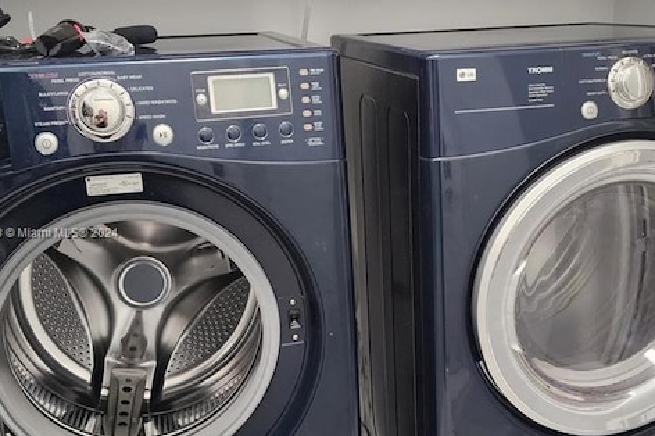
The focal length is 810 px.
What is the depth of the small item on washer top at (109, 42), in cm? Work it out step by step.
Edges: (83, 39), (134, 47)
True size ≈ 8.2 cm
Size in the image = √((134 − 83)² + (47 − 39)²) = 52 px
Distance from the camera = focal length × true size / size in the image = 810 × 8.2 / 52 = 127.7 cm
